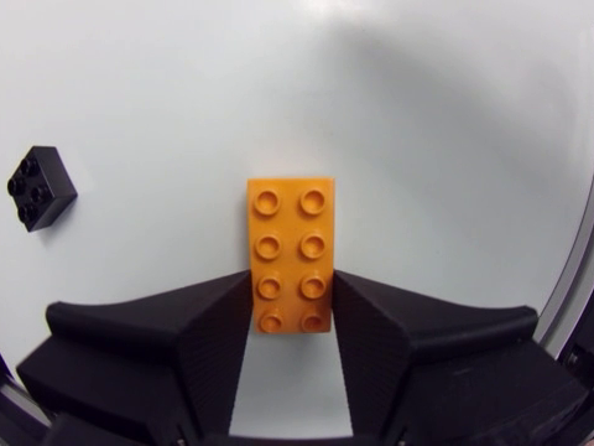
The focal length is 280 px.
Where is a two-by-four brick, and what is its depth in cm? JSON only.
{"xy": [292, 253], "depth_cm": 10.2}
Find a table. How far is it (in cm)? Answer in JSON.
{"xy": [277, 74], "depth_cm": 11.3}
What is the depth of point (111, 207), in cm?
11.5
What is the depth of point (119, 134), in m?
0.11
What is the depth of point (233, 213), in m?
0.12
